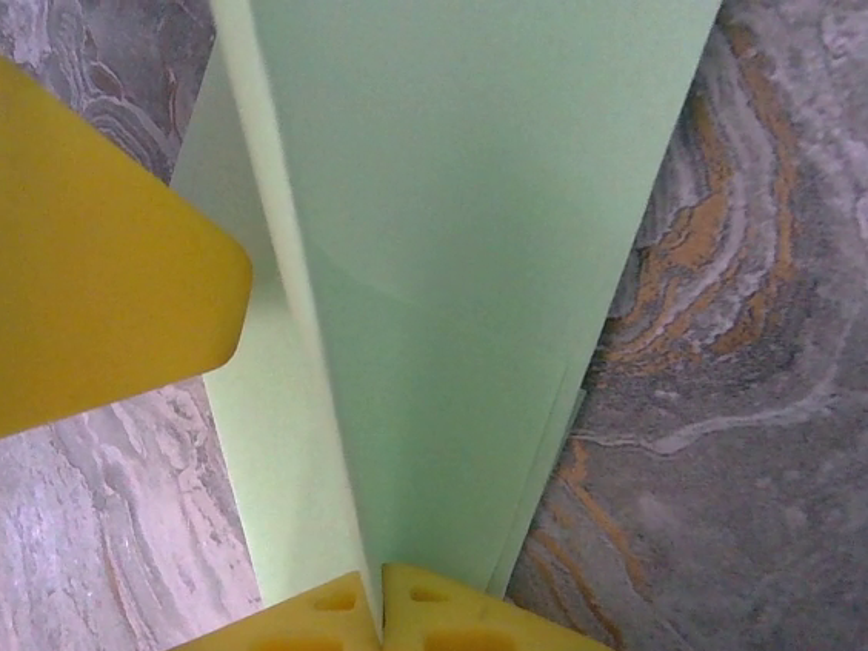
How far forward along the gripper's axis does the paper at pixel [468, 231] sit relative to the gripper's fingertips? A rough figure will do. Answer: 2cm ahead.
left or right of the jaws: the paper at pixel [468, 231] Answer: Should be right.
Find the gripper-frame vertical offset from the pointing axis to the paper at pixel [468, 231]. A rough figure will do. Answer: Move the gripper 5cm up.
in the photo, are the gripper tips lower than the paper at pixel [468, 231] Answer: Yes.
